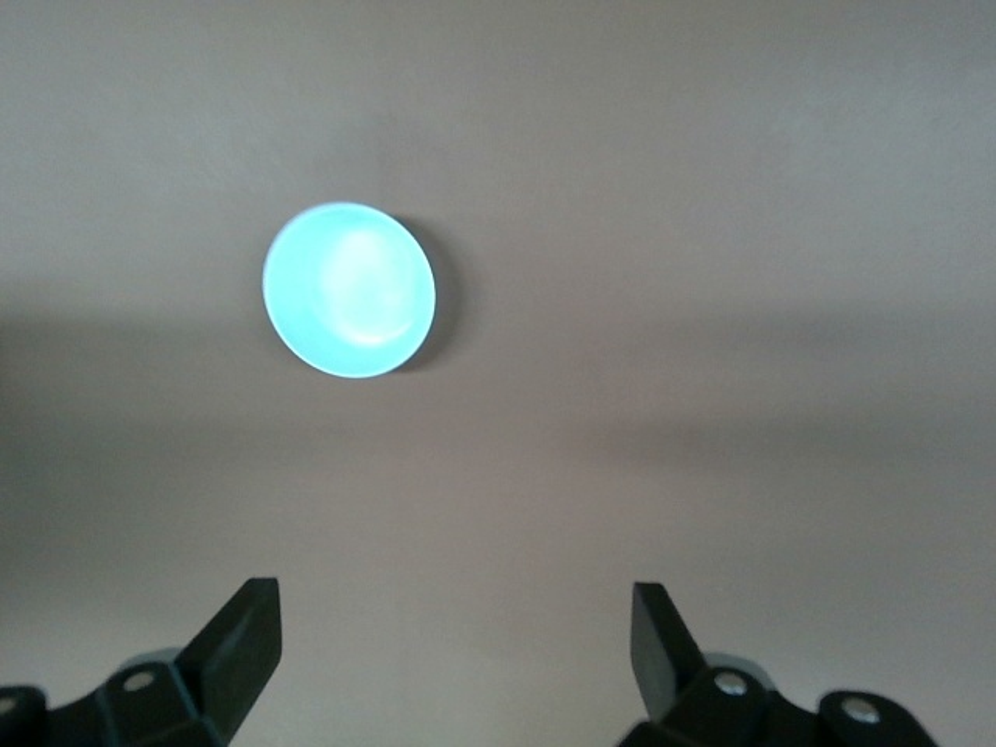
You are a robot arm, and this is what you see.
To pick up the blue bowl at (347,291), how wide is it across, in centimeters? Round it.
12
